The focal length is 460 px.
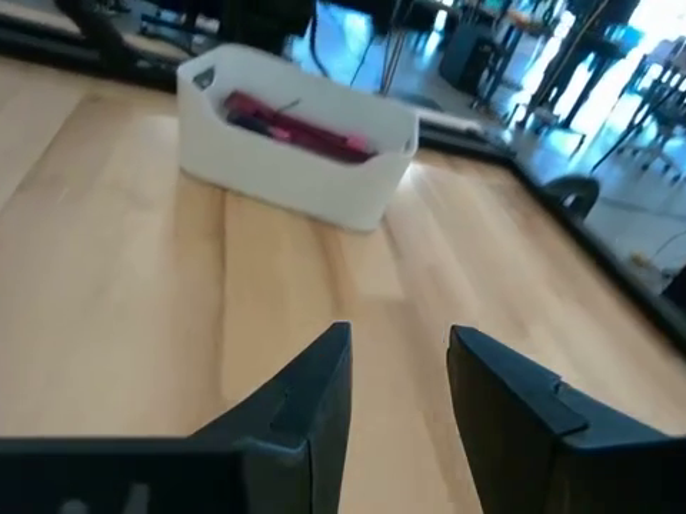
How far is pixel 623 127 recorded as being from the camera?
4.271 m

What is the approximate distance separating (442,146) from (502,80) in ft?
14.054

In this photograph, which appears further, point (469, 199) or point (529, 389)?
point (469, 199)

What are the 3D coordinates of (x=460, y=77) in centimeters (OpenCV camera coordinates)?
(116.6, -176.8, 452.4)

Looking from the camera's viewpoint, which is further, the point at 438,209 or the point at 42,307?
the point at 438,209

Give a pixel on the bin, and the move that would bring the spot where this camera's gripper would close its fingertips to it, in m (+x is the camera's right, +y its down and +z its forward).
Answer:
[296,132], offset (-0.060, -0.142, 0.350)

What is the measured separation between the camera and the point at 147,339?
25.2 cm

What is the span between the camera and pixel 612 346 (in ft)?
1.238

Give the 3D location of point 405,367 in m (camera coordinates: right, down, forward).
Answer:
(0.039, 0.070, 0.290)

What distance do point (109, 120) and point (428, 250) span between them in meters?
0.311

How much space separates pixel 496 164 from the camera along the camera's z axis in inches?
25.93

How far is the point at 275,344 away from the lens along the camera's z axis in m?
0.274

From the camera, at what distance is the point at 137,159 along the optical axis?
389 mm

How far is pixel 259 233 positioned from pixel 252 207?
0.035m

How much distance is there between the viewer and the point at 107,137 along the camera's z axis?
40.4cm

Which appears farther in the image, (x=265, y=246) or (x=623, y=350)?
(x=623, y=350)

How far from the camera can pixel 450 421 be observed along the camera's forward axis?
0.266 meters

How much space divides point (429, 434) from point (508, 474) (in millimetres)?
194
